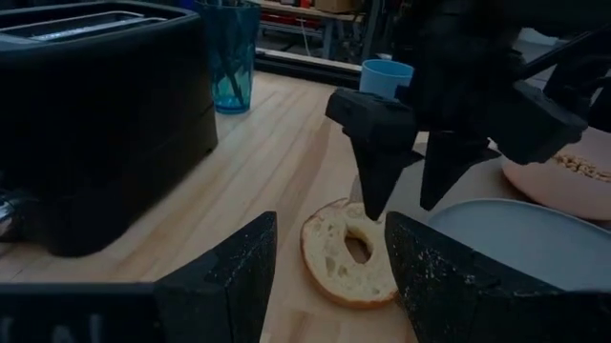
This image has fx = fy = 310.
point (301,189) range from camera: 35.5 centimetres
camera range to point (149,231): 28.1 centimetres
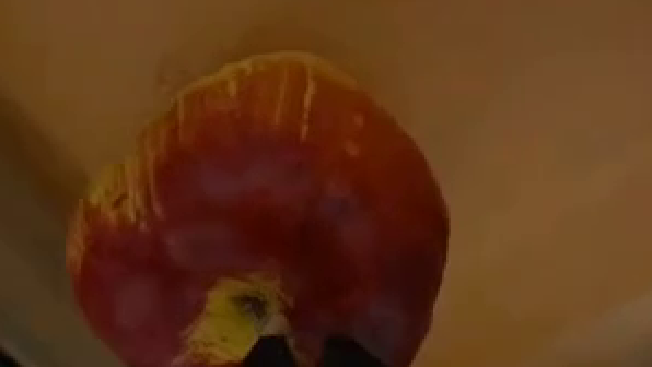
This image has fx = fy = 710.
point (233,25) range from camera: 19.4 centimetres
camera range to point (502,164): 21.1 centimetres
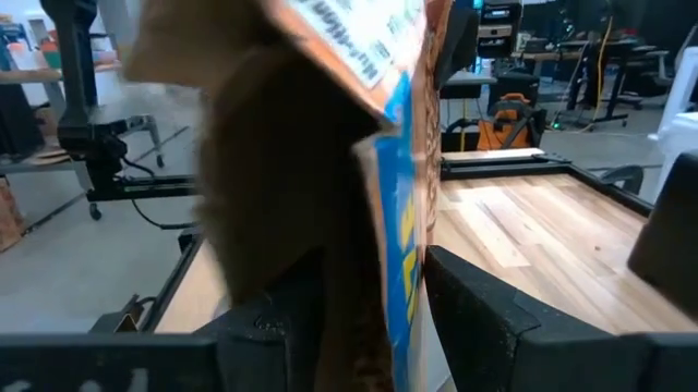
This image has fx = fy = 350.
point (317,326) range from camera: 8.6 centimetres
camera range to point (292,327): 6.4 centimetres
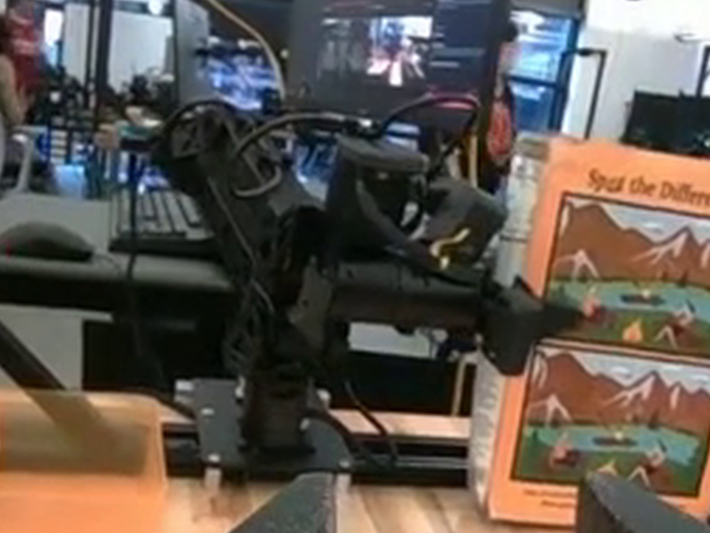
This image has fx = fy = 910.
point (688,40) range from camera: 526.1 centimetres
camera range to point (32,514): 52.7 centimetres
